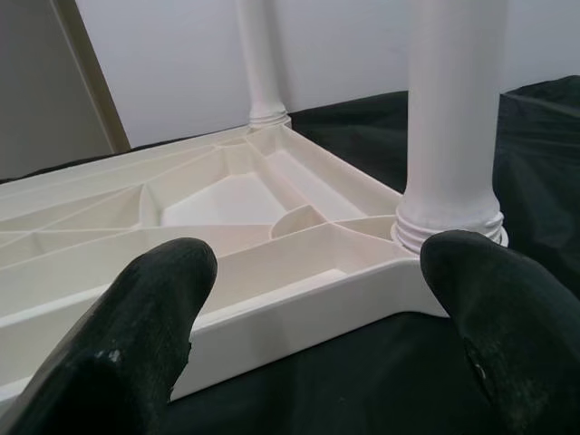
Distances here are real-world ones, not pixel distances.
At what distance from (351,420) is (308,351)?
42 millimetres

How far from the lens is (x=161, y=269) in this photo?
76 mm

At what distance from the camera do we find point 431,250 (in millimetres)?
95

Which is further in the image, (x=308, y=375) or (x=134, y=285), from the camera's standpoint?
(x=308, y=375)

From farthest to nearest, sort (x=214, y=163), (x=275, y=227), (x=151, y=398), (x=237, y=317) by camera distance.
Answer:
(x=214, y=163) → (x=275, y=227) → (x=237, y=317) → (x=151, y=398)

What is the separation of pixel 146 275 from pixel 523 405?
73mm

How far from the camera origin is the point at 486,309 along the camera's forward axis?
0.075 meters

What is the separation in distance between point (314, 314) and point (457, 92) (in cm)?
12.1

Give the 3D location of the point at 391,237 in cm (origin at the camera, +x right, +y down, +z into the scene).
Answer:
(6.1, 1.4, 22.2)

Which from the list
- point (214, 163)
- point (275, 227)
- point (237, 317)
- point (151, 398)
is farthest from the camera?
point (214, 163)

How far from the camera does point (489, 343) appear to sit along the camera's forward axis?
0.073m

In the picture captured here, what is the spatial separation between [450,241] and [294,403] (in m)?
0.122

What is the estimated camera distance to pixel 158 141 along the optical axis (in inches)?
22.42

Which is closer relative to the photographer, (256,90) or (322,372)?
(322,372)

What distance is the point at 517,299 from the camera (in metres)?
0.067

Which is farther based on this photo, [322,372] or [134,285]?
[322,372]

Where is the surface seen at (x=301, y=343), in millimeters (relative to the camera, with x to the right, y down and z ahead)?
(6, 66, 188)

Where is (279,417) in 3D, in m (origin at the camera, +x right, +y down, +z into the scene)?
(-0.004, 0.092, 0.167)

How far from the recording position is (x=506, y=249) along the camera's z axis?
0.257ft

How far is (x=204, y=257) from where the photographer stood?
0.312 ft

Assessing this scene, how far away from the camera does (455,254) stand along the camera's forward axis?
8.7 cm

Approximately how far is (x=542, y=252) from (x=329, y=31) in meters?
0.388
